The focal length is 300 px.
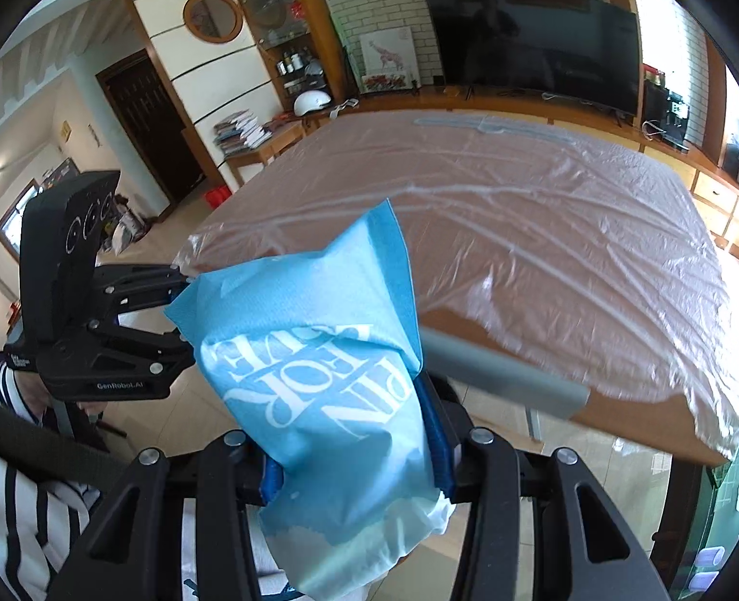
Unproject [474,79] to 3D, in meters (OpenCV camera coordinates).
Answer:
(0.620, -1.291, 1.292)

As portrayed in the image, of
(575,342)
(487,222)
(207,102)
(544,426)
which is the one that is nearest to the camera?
(575,342)

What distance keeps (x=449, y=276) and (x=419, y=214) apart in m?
0.088

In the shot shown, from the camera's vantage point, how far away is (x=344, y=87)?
5.667ft

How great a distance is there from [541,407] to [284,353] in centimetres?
15.1

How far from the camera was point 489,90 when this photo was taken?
1.377 metres

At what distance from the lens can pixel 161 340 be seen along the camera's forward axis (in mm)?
142

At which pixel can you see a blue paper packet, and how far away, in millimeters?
(321,396), 88 millimeters

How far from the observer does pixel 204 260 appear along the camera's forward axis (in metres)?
0.329

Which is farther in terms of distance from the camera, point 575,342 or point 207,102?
point 207,102

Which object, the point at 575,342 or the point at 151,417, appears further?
the point at 151,417

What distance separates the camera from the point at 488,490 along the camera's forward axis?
0.195 ft

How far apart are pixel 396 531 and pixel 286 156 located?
0.549 metres

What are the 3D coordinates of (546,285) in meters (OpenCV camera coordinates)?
(0.134, -0.012, 0.197)

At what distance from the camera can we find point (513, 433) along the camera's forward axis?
0.445 m

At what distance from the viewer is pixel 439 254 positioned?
241mm

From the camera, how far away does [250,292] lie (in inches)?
3.75

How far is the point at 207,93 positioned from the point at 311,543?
2194 millimetres
